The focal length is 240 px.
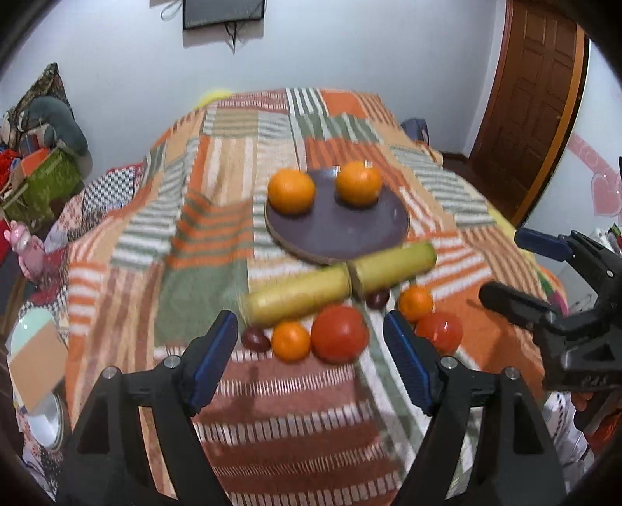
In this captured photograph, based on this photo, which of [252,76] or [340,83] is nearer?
[252,76]

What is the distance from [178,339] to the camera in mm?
190

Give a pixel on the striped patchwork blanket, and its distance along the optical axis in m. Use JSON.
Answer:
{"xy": [217, 218], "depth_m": 0.317}

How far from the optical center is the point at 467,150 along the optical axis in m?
1.807

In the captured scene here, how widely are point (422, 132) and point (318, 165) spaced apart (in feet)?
4.247

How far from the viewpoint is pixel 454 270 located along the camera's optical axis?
0.861 feet

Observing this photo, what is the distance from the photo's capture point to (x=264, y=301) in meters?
0.201

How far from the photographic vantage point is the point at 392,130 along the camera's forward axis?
562 mm

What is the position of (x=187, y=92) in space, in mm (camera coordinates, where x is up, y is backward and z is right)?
(838, -928, -652)

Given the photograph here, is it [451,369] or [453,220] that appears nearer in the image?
[451,369]

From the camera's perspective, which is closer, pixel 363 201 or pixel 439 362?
pixel 439 362

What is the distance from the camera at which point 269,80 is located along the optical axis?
41.22 inches

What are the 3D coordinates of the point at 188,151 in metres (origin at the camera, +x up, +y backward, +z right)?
(0.179, -0.364, -0.222)

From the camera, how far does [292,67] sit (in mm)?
1020

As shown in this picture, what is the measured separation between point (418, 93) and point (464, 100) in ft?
1.849

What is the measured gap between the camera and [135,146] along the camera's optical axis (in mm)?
1003

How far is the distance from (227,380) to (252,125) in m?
0.475

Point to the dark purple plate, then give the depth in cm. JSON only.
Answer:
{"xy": [342, 234], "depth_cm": 29.9}

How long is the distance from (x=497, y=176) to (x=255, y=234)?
221.8 centimetres
